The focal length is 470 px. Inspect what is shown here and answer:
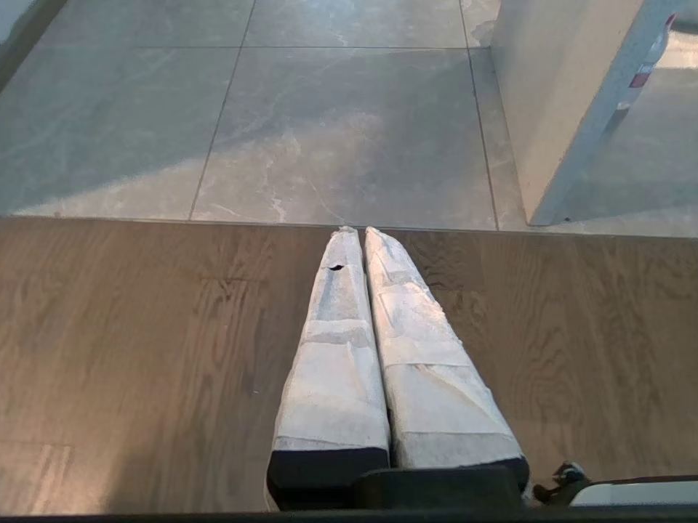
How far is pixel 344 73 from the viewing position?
122.8 cm

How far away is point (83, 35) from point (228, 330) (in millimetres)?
1087

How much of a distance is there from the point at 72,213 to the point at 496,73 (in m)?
1.051

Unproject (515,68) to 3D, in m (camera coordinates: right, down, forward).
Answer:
(0.364, -0.425, 1.077)

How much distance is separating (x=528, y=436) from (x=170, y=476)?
1.752ft

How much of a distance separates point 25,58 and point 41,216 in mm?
617

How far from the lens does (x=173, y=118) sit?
1.121 metres

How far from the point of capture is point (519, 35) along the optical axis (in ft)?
3.462

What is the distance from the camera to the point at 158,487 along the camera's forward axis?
661 millimetres

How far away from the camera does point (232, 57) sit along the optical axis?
126.7cm

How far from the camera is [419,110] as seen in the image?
3.748 ft

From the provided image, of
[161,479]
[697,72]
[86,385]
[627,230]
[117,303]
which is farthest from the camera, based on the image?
[697,72]

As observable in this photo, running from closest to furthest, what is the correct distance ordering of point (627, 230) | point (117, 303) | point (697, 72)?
point (117, 303) < point (627, 230) < point (697, 72)

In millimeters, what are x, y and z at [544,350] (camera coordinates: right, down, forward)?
(320, 148, 799)

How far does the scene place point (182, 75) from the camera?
1221 millimetres

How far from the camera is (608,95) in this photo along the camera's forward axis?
0.691 metres

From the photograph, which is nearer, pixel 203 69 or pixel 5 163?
pixel 5 163

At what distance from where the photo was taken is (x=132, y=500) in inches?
25.58

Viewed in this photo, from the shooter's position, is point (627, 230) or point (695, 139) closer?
point (627, 230)

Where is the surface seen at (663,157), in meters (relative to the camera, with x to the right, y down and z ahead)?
(0.670, -0.221, 1.058)

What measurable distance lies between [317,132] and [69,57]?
0.766 meters

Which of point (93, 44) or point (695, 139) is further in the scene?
point (93, 44)

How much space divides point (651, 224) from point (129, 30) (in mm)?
1419
